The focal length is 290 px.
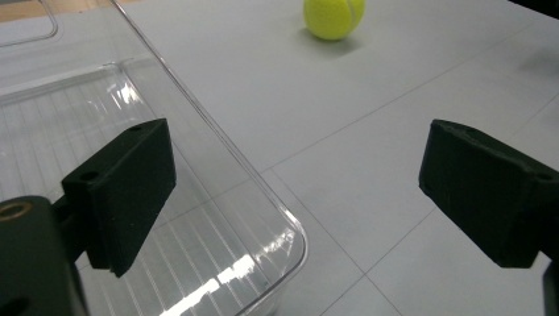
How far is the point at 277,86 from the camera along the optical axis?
0.863ft

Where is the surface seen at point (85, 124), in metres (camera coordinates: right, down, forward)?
(-0.139, -0.024, 0.204)

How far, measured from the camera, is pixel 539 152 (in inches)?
9.75

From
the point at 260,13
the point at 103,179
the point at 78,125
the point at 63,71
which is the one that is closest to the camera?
the point at 103,179

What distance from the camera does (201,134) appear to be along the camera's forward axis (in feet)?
0.697

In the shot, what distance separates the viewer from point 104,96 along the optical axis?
0.744 feet

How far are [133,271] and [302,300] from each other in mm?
88

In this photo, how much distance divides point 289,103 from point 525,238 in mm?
201

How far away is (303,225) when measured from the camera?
0.175m

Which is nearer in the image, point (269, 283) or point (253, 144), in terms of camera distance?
point (269, 283)

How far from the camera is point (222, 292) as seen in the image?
0.467 ft

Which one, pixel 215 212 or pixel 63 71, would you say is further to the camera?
pixel 63 71

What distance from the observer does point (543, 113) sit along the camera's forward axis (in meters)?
0.286

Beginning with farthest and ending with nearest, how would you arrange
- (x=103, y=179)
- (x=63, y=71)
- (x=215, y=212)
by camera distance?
(x=63, y=71)
(x=215, y=212)
(x=103, y=179)

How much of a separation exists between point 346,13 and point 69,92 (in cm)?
26.4

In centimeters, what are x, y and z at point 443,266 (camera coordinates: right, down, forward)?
(9.9, 6.5, 16.9)

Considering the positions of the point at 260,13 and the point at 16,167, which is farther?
the point at 260,13

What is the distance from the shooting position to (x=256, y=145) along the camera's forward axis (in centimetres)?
21.2

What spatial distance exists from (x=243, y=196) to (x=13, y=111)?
0.184 m

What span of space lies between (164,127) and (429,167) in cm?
8.5

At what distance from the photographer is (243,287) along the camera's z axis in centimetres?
14.6

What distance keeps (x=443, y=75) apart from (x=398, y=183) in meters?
0.179

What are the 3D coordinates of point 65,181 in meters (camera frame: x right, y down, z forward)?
(-0.046, 0.005, 0.061)
